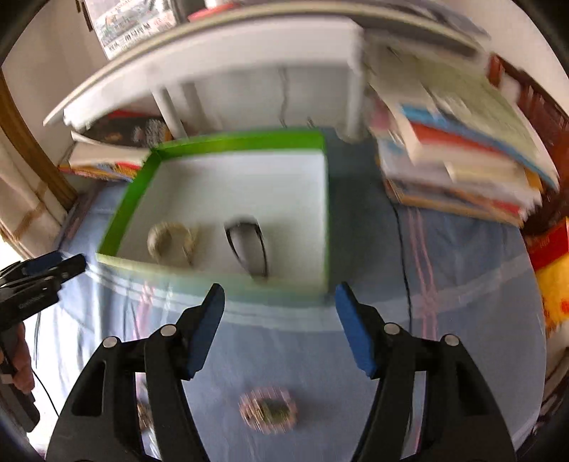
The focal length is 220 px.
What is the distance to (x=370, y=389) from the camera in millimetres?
168

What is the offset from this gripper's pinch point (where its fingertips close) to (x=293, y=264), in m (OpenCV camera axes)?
(0.012, 0.001, 0.120)

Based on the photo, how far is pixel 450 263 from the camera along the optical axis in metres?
0.218

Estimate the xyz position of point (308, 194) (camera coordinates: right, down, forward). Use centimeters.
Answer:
(3.7, -5.2, 30.1)

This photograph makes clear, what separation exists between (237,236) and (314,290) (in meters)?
0.138

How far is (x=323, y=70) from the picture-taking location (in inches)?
12.60

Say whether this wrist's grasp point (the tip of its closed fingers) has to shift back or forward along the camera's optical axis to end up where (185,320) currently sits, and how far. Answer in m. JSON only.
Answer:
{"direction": "back", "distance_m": 0.051}

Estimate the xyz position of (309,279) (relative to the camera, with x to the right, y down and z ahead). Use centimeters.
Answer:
(3.0, 5.3, 23.6)

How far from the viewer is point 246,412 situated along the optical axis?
0.167 meters

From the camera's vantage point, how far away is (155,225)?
0.299 meters

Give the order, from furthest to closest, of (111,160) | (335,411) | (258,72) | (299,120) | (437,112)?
(299,120)
(258,72)
(111,160)
(335,411)
(437,112)

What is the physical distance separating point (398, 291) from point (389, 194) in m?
0.134

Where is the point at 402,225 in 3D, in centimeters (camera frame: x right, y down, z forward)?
(15.4, -0.8, 25.2)

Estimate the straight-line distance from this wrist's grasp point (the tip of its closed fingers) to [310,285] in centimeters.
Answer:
4.1

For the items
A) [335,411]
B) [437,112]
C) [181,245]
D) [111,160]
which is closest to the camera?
[437,112]

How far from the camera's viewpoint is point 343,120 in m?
0.398

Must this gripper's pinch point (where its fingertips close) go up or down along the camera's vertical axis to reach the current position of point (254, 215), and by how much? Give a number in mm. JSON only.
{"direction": "up", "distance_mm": 58}

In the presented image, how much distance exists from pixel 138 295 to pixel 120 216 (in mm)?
113

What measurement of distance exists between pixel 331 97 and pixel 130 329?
1.714ft

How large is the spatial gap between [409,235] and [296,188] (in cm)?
16.9

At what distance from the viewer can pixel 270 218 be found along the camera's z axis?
287mm

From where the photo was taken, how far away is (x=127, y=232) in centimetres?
26.1

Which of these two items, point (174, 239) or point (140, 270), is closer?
point (140, 270)

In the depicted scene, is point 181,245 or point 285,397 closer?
point 285,397

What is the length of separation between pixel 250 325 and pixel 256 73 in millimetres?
417

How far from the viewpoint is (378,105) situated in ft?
0.788

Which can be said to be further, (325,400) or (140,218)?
(140,218)
